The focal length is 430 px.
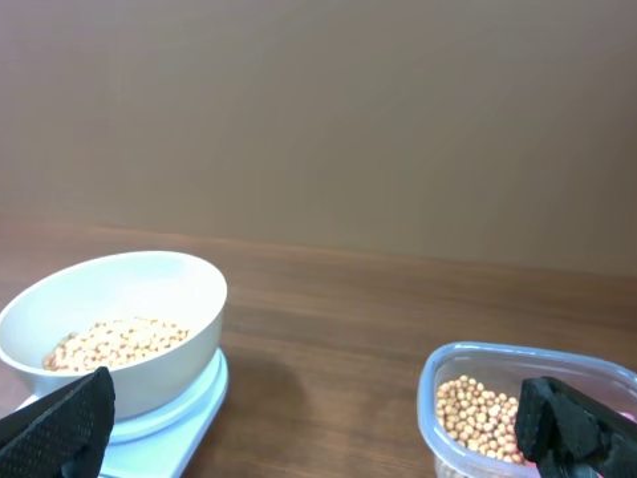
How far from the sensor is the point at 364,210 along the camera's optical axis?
2.047 feet

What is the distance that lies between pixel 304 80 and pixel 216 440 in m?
0.437

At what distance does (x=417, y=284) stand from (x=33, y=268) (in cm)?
52.6

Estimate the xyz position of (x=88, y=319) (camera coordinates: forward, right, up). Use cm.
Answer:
(39.5, -21.1, -7.4)

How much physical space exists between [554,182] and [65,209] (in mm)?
766

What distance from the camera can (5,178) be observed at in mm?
744

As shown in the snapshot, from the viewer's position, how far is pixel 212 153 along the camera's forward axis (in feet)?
2.095

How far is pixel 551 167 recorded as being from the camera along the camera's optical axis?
544 millimetres

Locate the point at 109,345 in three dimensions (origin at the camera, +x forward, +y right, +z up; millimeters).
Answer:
(348, -168, -86)

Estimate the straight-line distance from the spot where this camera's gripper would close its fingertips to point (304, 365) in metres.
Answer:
0.339

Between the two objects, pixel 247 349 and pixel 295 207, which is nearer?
pixel 247 349

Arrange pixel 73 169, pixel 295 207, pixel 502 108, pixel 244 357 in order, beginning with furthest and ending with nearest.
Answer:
pixel 73 169, pixel 295 207, pixel 502 108, pixel 244 357

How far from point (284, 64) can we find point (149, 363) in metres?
0.426

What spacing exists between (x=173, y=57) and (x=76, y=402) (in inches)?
23.79

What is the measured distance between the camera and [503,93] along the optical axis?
521 mm

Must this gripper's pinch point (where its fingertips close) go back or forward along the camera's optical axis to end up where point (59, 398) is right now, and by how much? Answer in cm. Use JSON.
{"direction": "back", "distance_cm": 1.8}

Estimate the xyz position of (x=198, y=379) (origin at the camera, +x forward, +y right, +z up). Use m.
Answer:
(0.337, -0.094, -0.110)

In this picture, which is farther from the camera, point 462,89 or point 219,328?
point 462,89

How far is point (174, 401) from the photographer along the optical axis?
0.321m

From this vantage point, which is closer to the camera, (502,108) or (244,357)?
(244,357)

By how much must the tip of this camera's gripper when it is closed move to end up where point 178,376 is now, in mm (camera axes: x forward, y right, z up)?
(210, -100, -63)

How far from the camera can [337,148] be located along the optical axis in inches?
23.40

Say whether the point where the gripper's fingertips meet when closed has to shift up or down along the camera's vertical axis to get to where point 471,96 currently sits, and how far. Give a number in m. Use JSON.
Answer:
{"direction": "up", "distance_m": 0.212}

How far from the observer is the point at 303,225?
0.655 meters

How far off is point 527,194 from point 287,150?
0.331 meters

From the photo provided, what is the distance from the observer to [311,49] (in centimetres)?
54.9

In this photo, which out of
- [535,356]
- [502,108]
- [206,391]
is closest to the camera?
[535,356]
